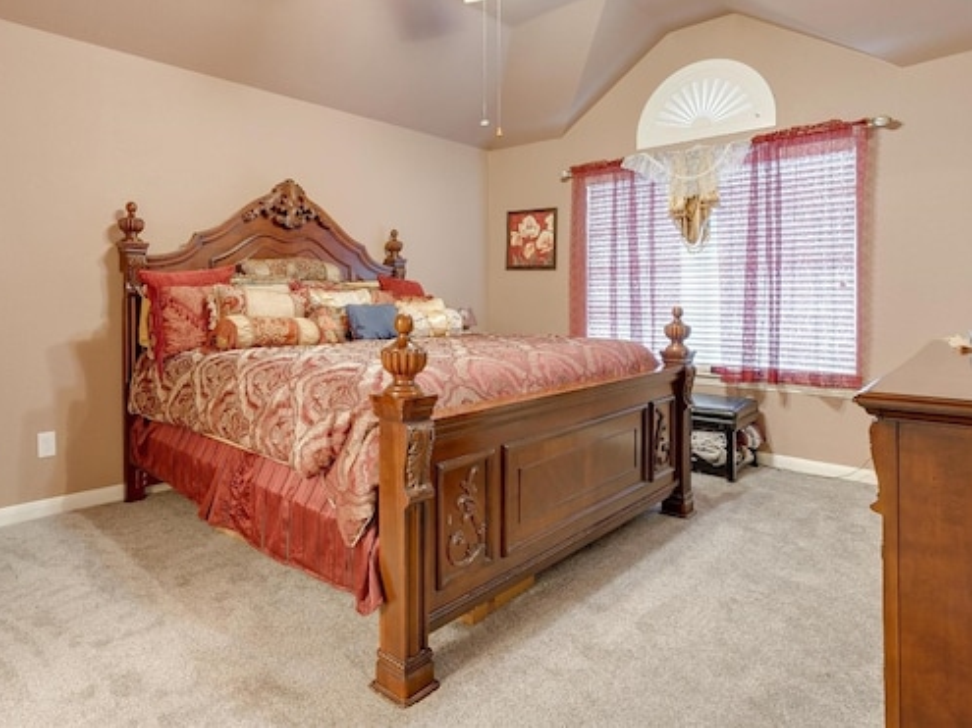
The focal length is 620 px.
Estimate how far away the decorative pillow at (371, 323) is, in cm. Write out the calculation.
Opposite edges: (345, 314), (397, 314)
Actual span ≈ 29.1 cm
Span in pixels = 397 - 345 = 52 px
Depth = focal length · actual span / span in pixels = 620 · 29.1 / 52 = 347.0 cm
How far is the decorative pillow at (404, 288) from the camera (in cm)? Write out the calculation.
Opposite edges: (379, 285), (424, 291)
Actual span ≈ 32.2 cm
Span in pixels = √((424 - 379)² + (291 - 285)²) = 45 px
Depth = focal length · actual span / span in pixels = 620 · 32.2 / 45 = 443.6 cm
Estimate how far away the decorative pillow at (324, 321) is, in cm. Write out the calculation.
Opposite edges: (306, 317), (345, 317)
Actual span ≈ 21.6 cm
Span in pixels = 345 - 306 = 39 px
Depth = focal length · actual span / span in pixels = 620 · 21.6 / 39 = 343.4 cm
